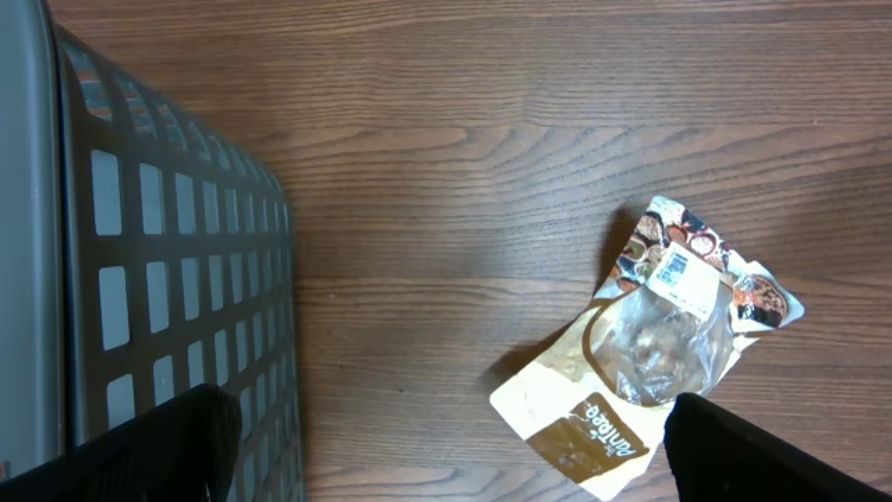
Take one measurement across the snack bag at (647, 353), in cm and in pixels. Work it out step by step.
Real size ≈ 20.9 cm
Edges: (555, 465), (733, 250)
Size in pixels = √((733 - 555)² + (465 - 250)²) = 279 px
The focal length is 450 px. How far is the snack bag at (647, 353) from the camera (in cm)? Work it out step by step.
Depth = focal length · real size / size in pixels = 450 · 20.9 / 279 = 33.7 cm
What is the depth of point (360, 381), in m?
0.384
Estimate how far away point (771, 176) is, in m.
0.360
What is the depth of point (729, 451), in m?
0.076
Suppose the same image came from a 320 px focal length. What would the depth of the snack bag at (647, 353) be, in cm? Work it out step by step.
Depth = focal length · real size / size in pixels = 320 · 20.9 / 279 = 24.0 cm
